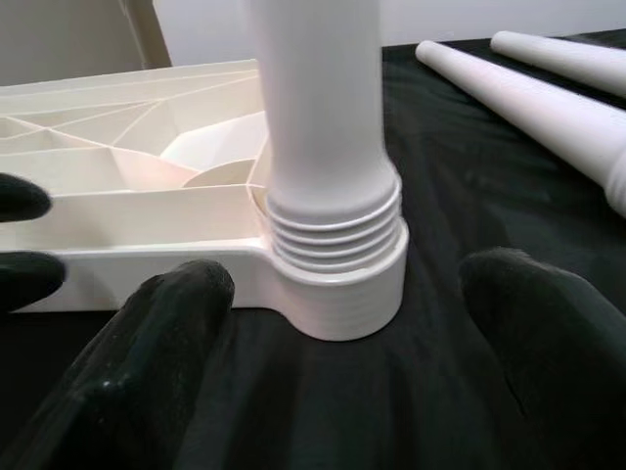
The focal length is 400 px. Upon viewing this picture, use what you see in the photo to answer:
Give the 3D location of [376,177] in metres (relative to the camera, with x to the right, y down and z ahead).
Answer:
(0.020, -0.017, 0.130)

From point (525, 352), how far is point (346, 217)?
66 mm

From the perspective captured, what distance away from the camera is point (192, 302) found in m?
0.077

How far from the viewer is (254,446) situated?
131mm

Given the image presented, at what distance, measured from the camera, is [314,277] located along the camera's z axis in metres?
0.139

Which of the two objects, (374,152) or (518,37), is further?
(518,37)

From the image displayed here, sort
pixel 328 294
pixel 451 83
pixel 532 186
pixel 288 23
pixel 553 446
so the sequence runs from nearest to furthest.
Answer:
pixel 553 446 → pixel 288 23 → pixel 328 294 → pixel 532 186 → pixel 451 83

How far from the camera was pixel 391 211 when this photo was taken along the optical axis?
0.137 m

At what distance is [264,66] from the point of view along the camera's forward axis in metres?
0.110

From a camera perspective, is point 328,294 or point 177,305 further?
point 328,294

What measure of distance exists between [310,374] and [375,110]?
0.326 feet

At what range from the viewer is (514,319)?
7.9 centimetres

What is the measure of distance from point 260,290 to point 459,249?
0.103m

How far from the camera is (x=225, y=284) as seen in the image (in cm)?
9.6

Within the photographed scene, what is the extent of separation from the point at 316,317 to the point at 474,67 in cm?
30.6

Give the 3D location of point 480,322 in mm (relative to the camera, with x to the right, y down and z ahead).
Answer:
(40, 22, 94)

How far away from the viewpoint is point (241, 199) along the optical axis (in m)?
0.162

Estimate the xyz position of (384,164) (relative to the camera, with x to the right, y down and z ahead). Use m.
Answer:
(0.024, -0.022, 0.136)

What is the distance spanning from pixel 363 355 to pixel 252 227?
6.9 cm

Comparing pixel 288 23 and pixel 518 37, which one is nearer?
pixel 288 23

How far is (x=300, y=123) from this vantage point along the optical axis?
115mm

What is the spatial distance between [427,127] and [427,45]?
0.664ft

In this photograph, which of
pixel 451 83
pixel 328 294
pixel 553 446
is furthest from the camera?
pixel 451 83
